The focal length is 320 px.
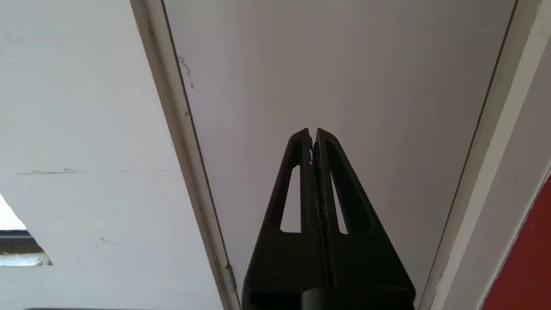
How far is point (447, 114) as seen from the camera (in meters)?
0.537

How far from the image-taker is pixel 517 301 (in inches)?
24.78

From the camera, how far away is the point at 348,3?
453 mm

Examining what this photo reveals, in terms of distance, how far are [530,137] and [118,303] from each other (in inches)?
41.78

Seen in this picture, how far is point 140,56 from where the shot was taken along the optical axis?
492 mm

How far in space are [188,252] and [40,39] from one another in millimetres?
511

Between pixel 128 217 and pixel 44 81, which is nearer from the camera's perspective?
pixel 44 81

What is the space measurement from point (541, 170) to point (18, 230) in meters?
1.251

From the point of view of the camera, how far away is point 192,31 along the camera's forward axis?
0.493 meters

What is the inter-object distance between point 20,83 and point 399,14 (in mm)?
622

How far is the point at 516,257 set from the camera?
0.628 m

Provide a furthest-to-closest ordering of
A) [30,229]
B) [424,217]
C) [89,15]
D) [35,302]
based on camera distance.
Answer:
[35,302] → [30,229] → [424,217] → [89,15]

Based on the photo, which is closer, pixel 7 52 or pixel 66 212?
pixel 7 52

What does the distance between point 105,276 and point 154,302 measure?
0.154 meters

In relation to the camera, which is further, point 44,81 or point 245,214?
point 245,214

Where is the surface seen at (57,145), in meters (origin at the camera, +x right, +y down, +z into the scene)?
(-0.410, -0.017, 0.606)

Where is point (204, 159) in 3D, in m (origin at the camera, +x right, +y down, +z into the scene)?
(-0.138, 0.009, 0.632)

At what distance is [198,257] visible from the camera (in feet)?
2.506

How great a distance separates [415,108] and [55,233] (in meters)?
0.837

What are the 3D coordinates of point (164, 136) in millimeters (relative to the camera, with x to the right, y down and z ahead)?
(-198, -34, 573)

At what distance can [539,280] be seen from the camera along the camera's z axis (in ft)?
1.862

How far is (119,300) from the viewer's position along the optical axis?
0.905 m

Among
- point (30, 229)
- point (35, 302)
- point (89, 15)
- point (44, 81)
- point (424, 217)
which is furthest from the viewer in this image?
point (35, 302)
